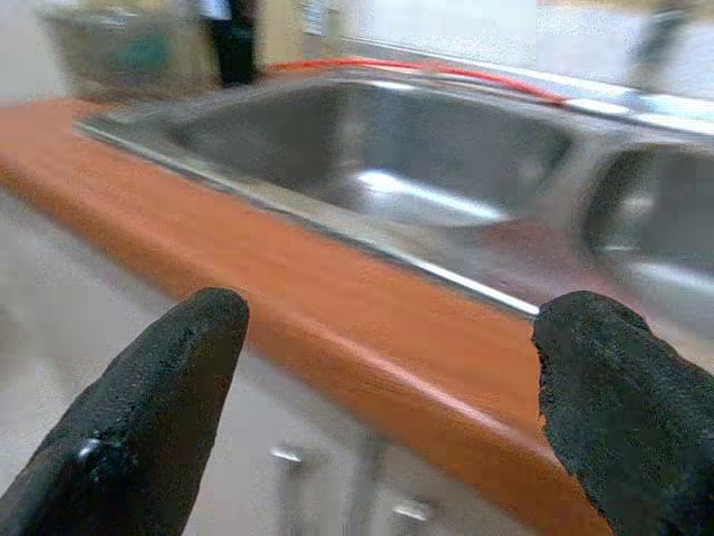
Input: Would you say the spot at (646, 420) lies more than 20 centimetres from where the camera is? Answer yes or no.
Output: No.
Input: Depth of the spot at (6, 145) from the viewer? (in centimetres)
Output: 34 centimetres.
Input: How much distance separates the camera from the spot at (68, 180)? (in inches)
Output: 12 inches.
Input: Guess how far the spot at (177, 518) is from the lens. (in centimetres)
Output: 7 centimetres.
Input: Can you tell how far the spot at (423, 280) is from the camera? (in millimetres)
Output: 225 millimetres.
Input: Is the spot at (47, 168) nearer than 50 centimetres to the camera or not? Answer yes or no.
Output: Yes.
